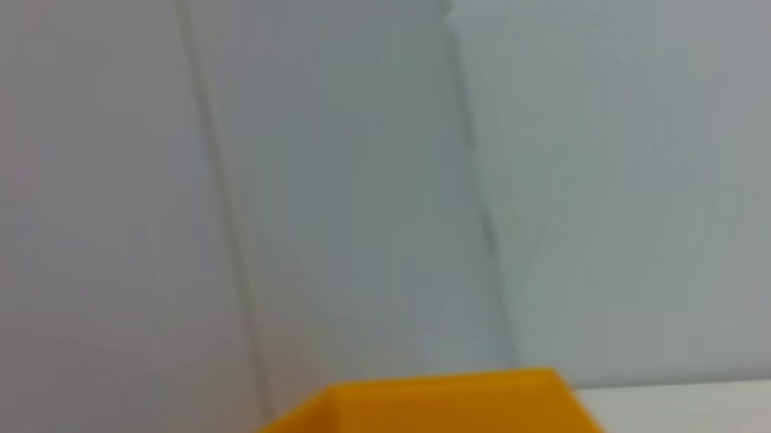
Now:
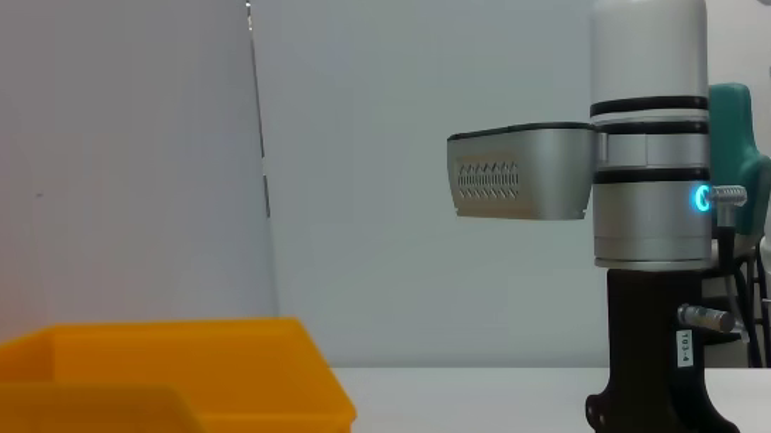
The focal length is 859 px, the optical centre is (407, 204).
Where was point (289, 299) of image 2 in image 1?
[517, 324]
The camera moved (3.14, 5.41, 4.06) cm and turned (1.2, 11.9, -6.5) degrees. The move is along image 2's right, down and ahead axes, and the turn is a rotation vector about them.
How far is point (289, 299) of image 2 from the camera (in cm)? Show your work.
In image 1: (517, 324)
Lens distortion: small
Without the rotation = (517, 324) rotated by (-1.2, -11.9, 6.5) degrees = (323, 344)
Disparity in y = 344 - 299 = 45 px
Pixels from centre = 344 - 204 = 140 px
Depth = (focal length · move down - pixels from centre · move ahead) / disparity = (859 · 5.41 - 140 · 4.06) / 45 = (4647.19 - 568.4) / 45 = 4078.79 / 45 = 90.6 cm
